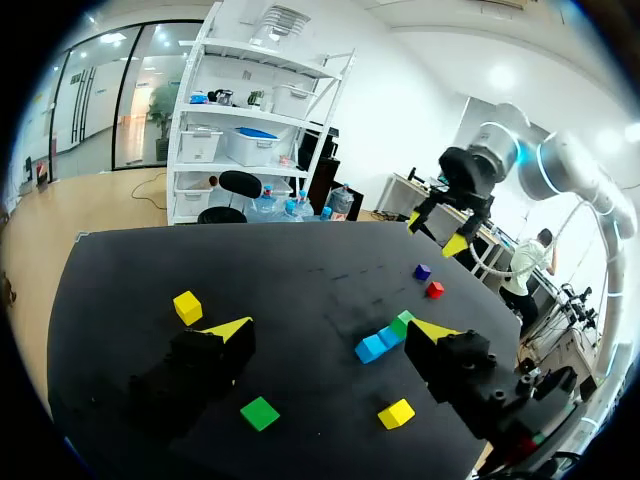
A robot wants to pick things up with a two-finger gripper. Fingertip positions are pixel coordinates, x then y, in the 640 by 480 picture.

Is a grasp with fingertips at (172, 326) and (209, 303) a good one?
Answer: Yes

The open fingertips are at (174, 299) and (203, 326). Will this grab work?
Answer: Yes

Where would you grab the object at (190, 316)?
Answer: [[172, 325], [203, 298]]

